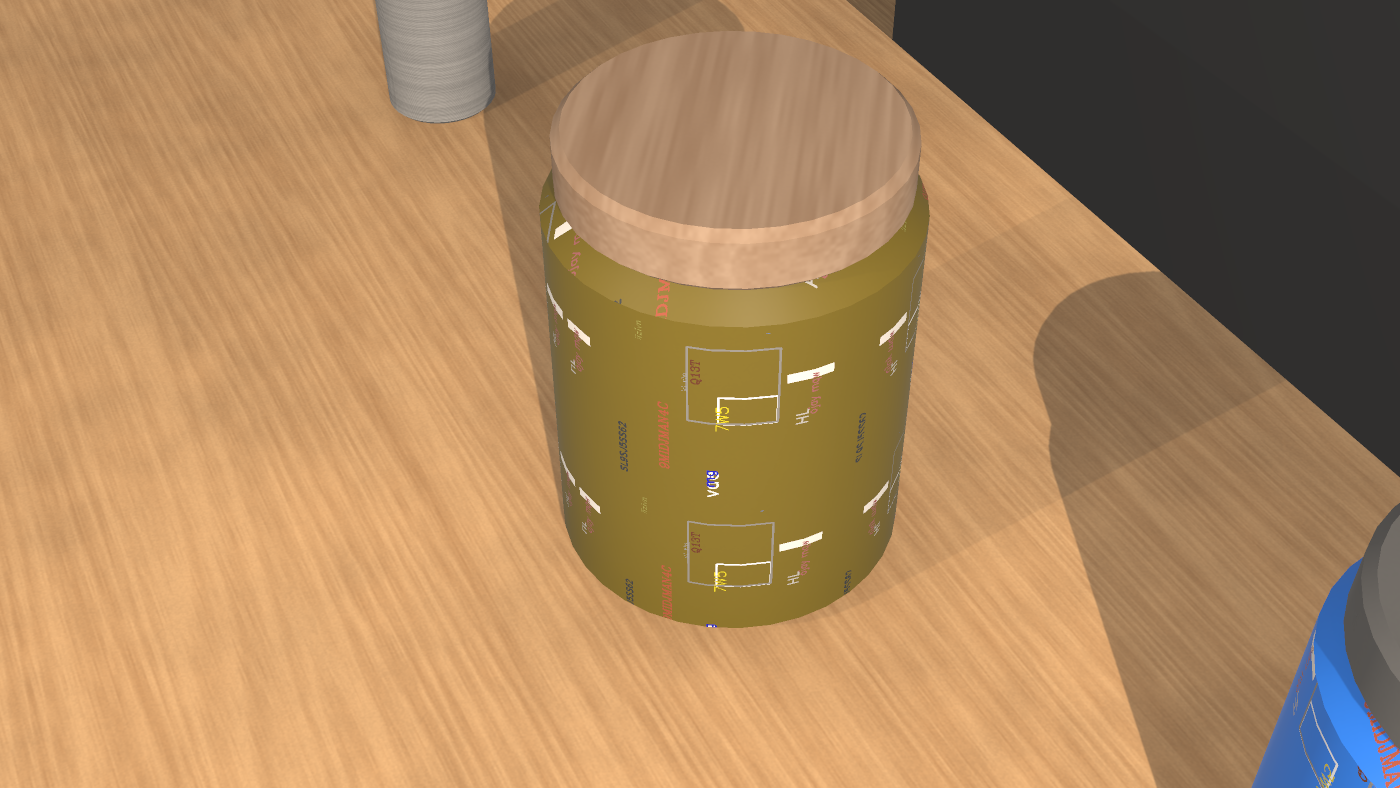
The vector from pixel (530,279) to the jar @ (732,321) has a length of eighteen centimetres.
Measured from the camera, pixel (1308,624) is forty centimetres away.
Measured from the camera, pixel (766,386) is thirty-four centimetres away.
In camera coordinates, the jar @ (732,321) has a depth of thirty-three centimetres.
The straight-line distance between pixel (1308,624) and pixel (1270,769) is ten centimetres.
The distance from pixel (349,774) to pixel (784,535) is eleven centimetres.
